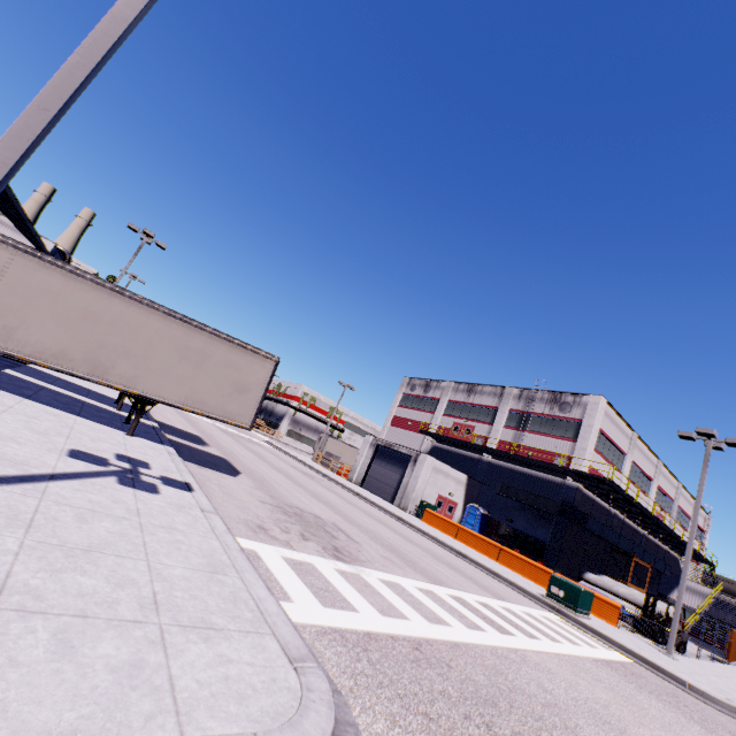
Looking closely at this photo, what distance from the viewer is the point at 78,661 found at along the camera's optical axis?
2.67 meters

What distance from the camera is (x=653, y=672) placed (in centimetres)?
1235

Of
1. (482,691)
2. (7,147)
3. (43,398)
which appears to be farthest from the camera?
(43,398)

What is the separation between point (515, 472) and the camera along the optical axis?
3284cm

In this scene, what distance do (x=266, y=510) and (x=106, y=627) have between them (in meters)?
8.07

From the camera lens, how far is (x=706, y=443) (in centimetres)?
1798

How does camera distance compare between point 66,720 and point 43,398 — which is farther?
point 43,398

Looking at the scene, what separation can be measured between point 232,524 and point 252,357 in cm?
641

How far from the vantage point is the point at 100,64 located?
12.5 feet

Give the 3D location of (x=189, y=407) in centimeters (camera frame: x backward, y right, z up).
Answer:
(-1202, -584, -130)

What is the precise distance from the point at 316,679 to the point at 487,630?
22.7ft

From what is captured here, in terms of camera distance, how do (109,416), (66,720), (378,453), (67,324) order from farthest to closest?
(378,453) > (109,416) > (67,324) > (66,720)

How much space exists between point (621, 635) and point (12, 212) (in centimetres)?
3095

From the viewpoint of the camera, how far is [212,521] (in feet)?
22.4

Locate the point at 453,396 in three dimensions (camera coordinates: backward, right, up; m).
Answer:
(-42.53, 9.90, -3.26)

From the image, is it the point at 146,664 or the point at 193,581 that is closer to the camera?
the point at 146,664

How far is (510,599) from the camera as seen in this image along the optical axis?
14.0m

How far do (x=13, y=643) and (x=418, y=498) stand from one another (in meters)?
29.2

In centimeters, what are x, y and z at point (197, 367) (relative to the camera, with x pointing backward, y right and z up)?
(-1212, -562, 2)

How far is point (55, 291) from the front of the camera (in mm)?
9992

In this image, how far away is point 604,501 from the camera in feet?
103

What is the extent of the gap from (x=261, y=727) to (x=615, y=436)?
37.7m
